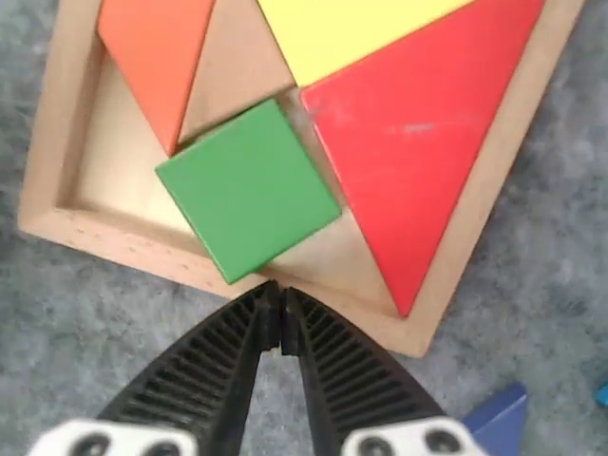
Query: How far does point column 107, row 284 lie from the point of view of this shot? Give it in cm. Roughly is fine.
Result: 13
Query: What's the depth of point column 258, row 316 in this frame? Give it in cm. Roughly is fine.
Result: 11
Query: Distance, point column 408, row 43 to point column 171, row 211? Give it in cm. Roughly is fine.
Result: 8
Query: does point column 403, row 84 sit further than 19 centimeters away from the lens
Return a boolean.
Result: False
Query: Please report the distance between the lens and point column 171, row 211. Give it in cm. Roughly is fine.
Result: 12
Query: How long would a straight line from point column 264, row 78 to point column 258, row 316 be? Give it in cm. Roughly is fine.
Result: 6
Query: In this photo, does point column 264, row 78 lie less than 20 centimeters from the point the shot was taken from? Return a boolean.
Result: True
